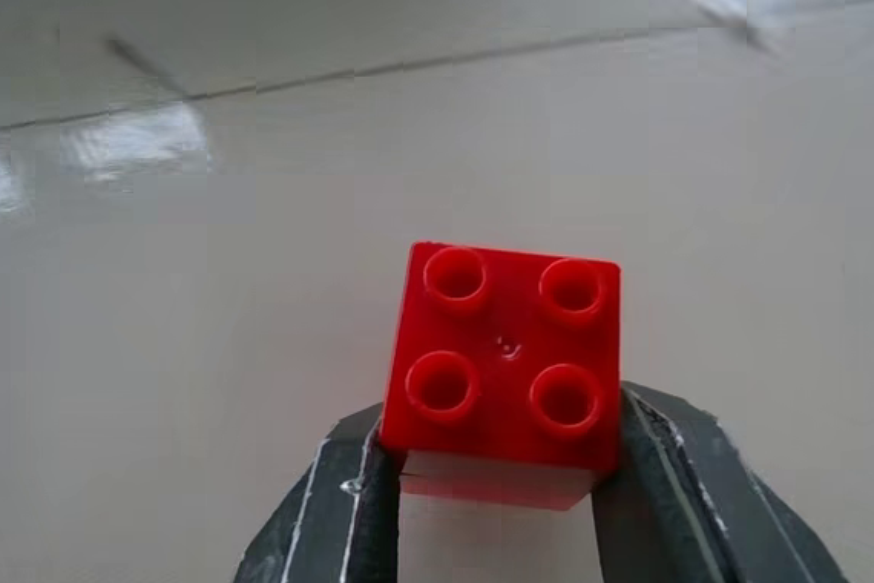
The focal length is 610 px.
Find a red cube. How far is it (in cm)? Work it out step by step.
Pixel: (506, 370)
Edges: (396, 344), (618, 367)
Apparent span = √((618 - 396)² + (367 - 344)²) = 223 px
Real span ≈ 3.0 cm
Distance from the camera = focal length · real span / apparent span = 610 · 3.0 / 223 = 8.2 cm
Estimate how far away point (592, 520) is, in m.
0.080
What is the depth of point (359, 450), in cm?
7.6
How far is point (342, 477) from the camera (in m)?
0.070
